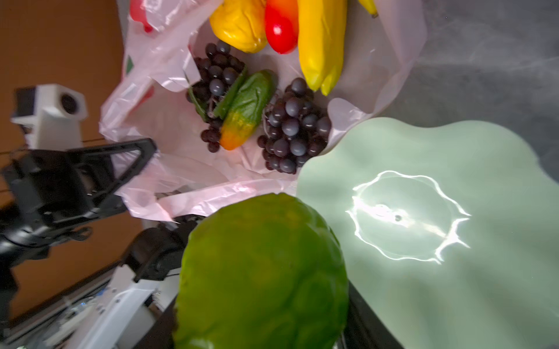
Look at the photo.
**Question:** distance pixel [225, 270] and pixel [427, 272]
I need it in centimetres. A rough figure will do.
**Answer:** ~26cm

**Question:** How far away does pixel [457, 300] sit from the point where this was shot (centimetres)? A rough figure will do.
**Answer:** ~20cm

**Question:** I'm trying to tell which is farther from the camera, pixel [399, 146] or pixel [259, 163].
**Answer:** pixel [259, 163]

**Question:** Work out how far pixel [144, 208] is from the camera's viewpoint. I need it in centimetres. A rough figure will do.
**Answer:** ~19cm

**Question:** Can you tell me whether pixel [427, 272] or pixel [225, 270] is closer to the camera?
**Answer:** pixel [225, 270]

**Question:** What's the camera depth reading for pixel [404, 211] (centimetres)? A rough figure will do.
**Answer:** ~23cm

**Question:** Tell me how far it is between pixel [399, 146] and pixel [144, 208]. I need it in centimetres. A rough figure will do.
**Answer:** ~24cm

